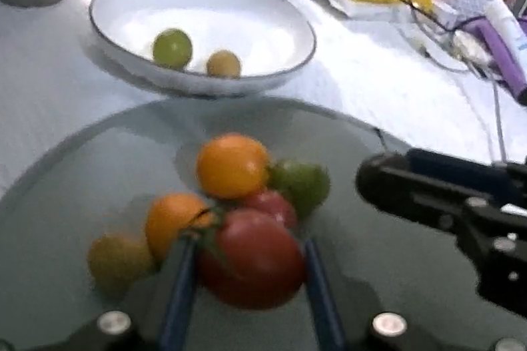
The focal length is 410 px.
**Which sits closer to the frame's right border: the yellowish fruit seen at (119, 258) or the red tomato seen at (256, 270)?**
The red tomato.

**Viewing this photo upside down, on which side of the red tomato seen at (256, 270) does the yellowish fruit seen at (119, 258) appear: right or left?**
Right.

